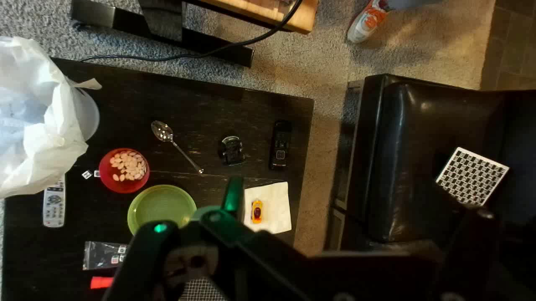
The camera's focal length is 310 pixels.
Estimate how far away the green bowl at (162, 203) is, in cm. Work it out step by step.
Actual span ≈ 17.9 cm
Edges: (128, 212), (194, 202)
Span in pixels = √((194 - 128)² + (212 - 202)²) = 67 px
Distance from the camera = focal length × actual span / span in pixels = 310 × 17.9 / 67 = 82.8 cm
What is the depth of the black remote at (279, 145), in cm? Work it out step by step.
Actual span ≈ 15.0 cm
Edges: (277, 169), (283, 120)
Span in pixels = √((283 - 277)² + (169 - 120)²) = 49 px
Distance from the camera = focal length × actual span / span in pixels = 310 × 15.0 / 49 = 94.9 cm
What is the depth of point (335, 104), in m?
1.41
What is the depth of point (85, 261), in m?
0.85
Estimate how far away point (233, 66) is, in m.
1.27
